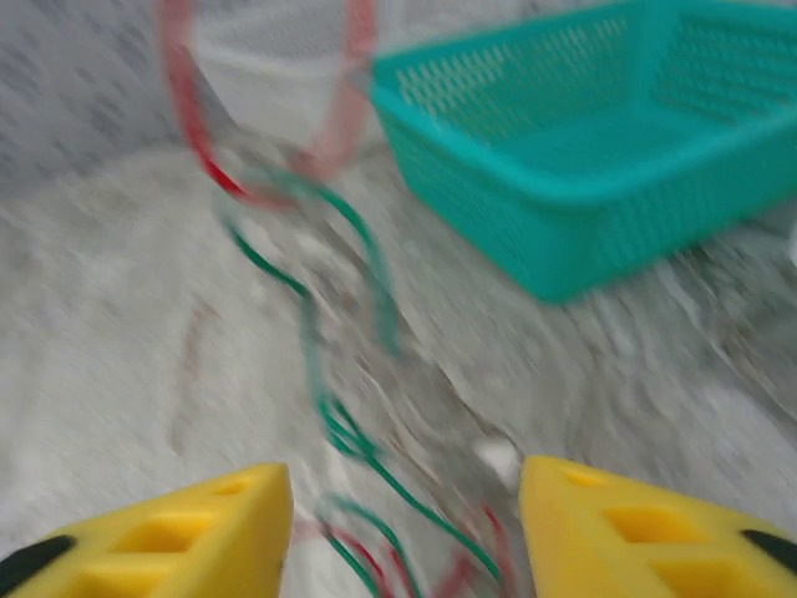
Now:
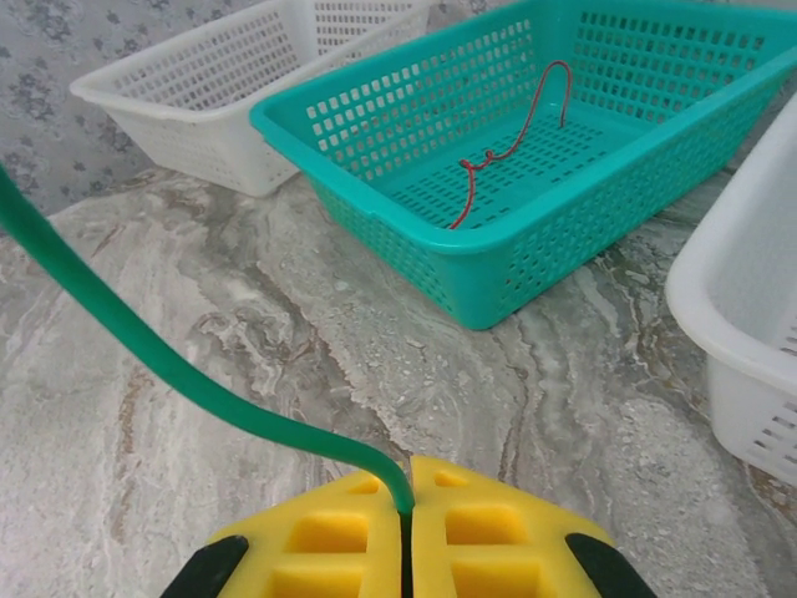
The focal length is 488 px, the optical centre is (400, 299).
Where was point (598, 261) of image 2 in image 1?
[679, 256]
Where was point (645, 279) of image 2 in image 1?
[730, 279]
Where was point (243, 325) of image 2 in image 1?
[311, 275]
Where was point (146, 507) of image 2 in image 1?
[204, 425]
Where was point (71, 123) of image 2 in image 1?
[158, 74]
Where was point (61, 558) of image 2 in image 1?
[119, 459]
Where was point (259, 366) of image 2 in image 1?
[326, 314]
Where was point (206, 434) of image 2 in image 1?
[268, 367]
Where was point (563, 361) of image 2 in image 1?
[639, 345]
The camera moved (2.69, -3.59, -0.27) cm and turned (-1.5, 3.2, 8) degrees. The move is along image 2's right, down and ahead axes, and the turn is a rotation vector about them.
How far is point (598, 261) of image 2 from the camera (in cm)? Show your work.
Match in image 1: (679, 256)
Lens distortion: small
With the camera's turn undone = (679, 256) rotated by (1.5, -3.2, -8) degrees = (636, 209)
Disparity in y = 209 - 261 = -52 px
Pixels from centre = 209 - 299 = -90 px
Depth = (focal length * move down - pixels from centre * move ahead) / disparity = (488 * (-3.59) - (-90) * (-0.27)) / (-52) = (-1751.92 - 24.3) / (-52) = -1776.22 / (-52) = 34.2 cm
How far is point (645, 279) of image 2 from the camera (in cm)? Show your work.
Match in image 1: (730, 279)
Lens distortion: small
With the camera's turn undone = (730, 279) rotated by (1.5, -3.2, -8) degrees = (686, 225)
Disparity in y = 225 - 279 = -54 px
Pixels from centre = 225 - 299 = -74 px
Depth = (focal length * move down - pixels from centre * move ahead) / disparity = (488 * (-3.59) - (-74) * (-0.27)) / (-54) = (-1751.92 - 19.98) / (-54) = -1771.9 / (-54) = 32.8 cm
